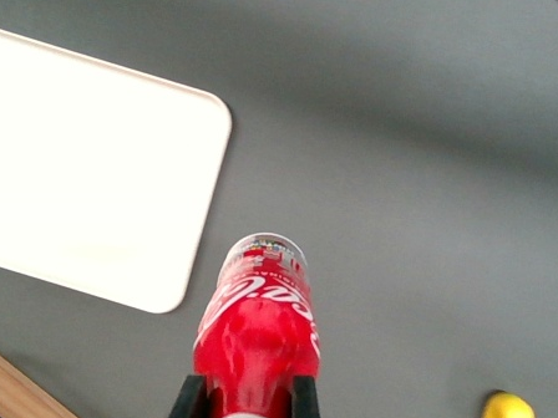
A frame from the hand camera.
1. What's the depth to the coke bottle at [254, 343], in inches?
6.3in.
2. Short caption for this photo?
Gripper holding a red Coca-Cola can
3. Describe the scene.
A gripper with black fingers holds a red Coca-Cola can above a grey surface. A white, round-cornered tray or board lies at the upper left, with a piece of something wooden in the lower left corner. A small yellow object is partly visible at the lower right.
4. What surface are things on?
A plain grey surface
